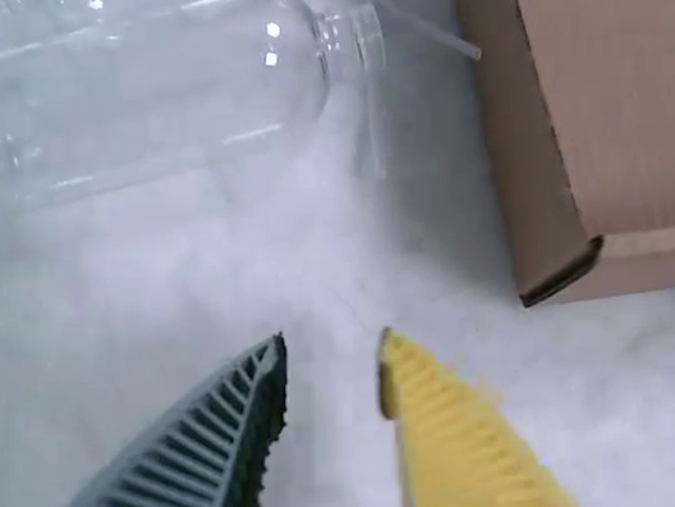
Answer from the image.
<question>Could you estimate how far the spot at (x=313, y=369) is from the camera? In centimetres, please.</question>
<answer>15.9 cm</answer>
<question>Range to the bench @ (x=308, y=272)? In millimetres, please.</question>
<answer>167 mm</answer>
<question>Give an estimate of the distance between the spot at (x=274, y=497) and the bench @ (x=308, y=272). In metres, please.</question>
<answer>0.061 m</answer>
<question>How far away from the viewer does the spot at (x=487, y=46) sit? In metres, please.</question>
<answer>0.159 m</answer>
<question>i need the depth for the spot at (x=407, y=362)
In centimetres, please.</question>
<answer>12.1 cm</answer>
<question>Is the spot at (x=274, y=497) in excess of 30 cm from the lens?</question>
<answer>no</answer>
